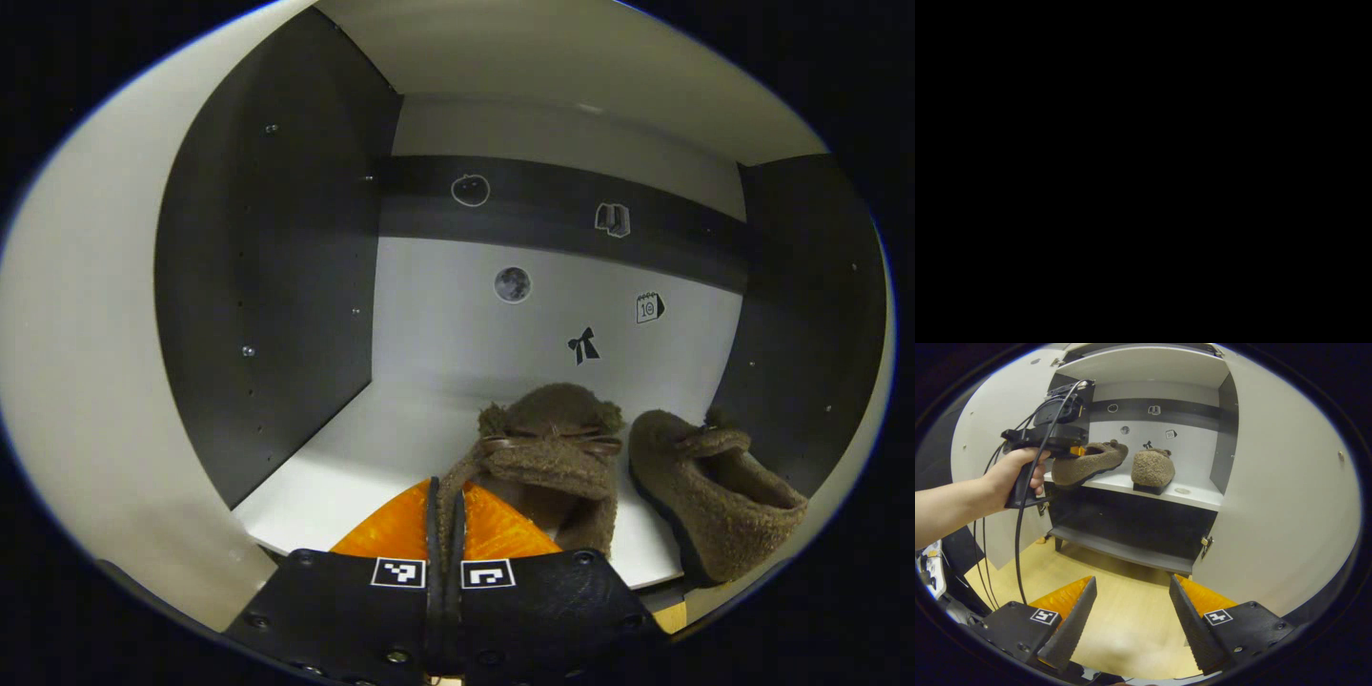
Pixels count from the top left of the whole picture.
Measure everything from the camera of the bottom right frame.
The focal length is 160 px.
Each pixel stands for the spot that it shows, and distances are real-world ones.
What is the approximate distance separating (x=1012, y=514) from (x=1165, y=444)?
53.6 centimetres

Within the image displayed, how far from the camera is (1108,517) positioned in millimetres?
545

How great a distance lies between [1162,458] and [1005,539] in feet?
1.374

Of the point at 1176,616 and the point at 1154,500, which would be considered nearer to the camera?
the point at 1176,616

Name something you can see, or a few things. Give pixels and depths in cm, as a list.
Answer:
- shelf [1193, 493]: 31.1 cm

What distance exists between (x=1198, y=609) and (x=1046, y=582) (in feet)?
1.526

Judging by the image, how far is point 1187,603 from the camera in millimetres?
91

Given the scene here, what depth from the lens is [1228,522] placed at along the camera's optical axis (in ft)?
0.740

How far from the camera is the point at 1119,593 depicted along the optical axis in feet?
1.222

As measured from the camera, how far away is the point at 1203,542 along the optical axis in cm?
29.7

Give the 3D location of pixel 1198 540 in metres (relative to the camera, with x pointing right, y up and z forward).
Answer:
(0.174, -0.091, 0.452)

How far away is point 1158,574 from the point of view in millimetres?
455

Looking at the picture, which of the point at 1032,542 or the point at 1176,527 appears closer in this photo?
the point at 1032,542

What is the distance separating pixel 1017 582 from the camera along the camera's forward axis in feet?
1.020

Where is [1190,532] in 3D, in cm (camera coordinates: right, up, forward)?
(16.1, -6.6, 49.5)

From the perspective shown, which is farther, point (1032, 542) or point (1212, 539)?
point (1032, 542)

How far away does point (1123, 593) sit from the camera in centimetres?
37.5

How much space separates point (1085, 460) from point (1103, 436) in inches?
13.32
